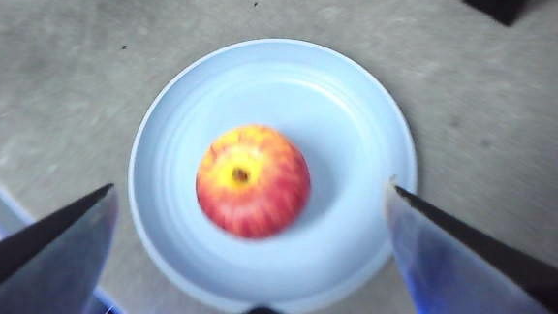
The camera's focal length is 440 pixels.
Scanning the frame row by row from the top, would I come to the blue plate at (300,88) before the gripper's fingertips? yes
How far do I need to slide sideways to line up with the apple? left 0.1 centimeters
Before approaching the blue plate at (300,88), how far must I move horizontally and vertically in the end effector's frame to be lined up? right 3.7 centimeters, down 3.7 centimeters
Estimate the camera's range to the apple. 25.9 centimeters
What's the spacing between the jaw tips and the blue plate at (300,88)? 22.3 centimeters
